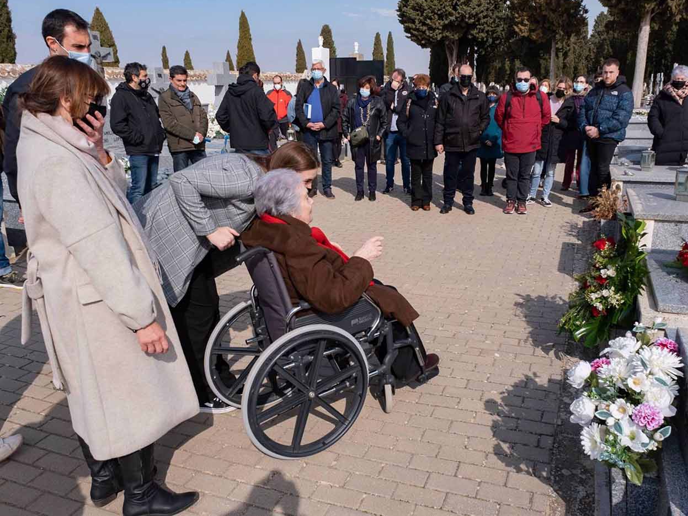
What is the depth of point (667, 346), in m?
2.492
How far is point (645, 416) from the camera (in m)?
2.158
